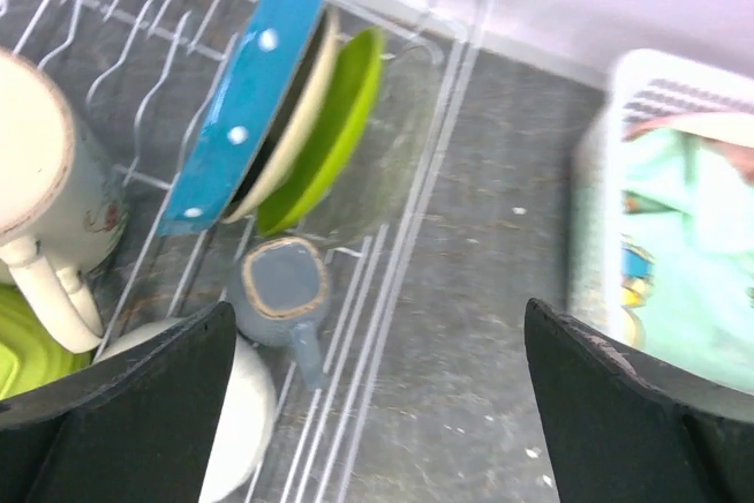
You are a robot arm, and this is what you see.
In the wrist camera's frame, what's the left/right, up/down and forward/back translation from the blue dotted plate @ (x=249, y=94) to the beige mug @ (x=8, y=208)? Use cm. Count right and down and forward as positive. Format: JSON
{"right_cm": -10.9, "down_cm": 4.8, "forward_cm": 0.6}
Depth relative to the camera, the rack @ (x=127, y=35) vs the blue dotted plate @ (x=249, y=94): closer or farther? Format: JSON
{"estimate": "farther"}
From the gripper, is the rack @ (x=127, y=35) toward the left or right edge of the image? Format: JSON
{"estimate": "left"}
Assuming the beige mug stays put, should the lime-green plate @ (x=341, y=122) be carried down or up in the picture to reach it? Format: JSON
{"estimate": "down"}
